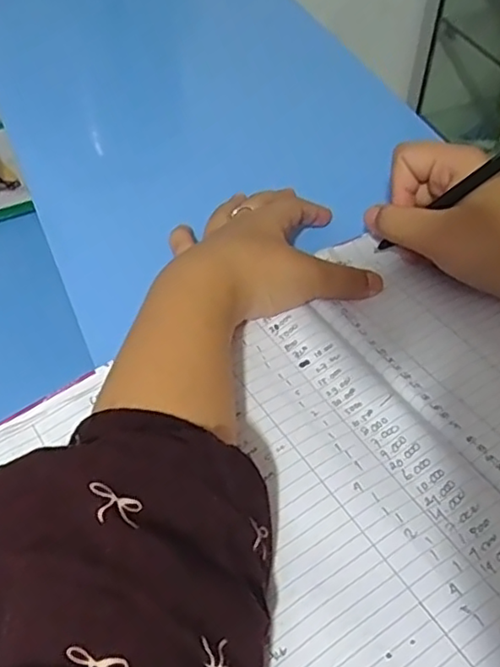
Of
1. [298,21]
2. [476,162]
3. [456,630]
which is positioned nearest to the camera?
[456,630]

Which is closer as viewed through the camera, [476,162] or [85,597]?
[85,597]

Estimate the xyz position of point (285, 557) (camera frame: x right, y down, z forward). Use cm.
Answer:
(1.4, 9.1, 25.0)

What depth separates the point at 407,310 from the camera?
349 mm

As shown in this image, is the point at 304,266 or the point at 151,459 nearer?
the point at 151,459

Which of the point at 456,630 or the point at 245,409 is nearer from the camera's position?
the point at 456,630

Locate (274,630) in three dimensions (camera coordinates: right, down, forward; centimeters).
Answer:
(1.0, 11.4, 23.5)

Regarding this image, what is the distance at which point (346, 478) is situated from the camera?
0.883ft

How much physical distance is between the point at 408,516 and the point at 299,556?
0.161ft

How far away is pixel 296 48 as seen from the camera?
2.079ft

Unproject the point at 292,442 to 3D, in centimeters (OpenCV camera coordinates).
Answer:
(2.0, 5.0, 28.2)

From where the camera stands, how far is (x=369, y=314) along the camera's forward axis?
0.344 meters

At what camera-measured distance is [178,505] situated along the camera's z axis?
206 millimetres

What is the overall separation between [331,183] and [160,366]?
449 millimetres

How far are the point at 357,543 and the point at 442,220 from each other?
0.559ft

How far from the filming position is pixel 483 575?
24.0 centimetres

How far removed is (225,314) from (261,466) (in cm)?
7.0

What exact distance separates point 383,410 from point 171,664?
153 mm

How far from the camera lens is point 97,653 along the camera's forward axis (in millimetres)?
177

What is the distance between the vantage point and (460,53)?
150.6cm

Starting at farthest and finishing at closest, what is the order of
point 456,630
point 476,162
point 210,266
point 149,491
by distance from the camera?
point 476,162 > point 210,266 > point 456,630 > point 149,491

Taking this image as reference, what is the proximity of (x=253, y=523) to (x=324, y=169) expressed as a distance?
49.2 centimetres

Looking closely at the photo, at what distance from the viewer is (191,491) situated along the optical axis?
0.209m
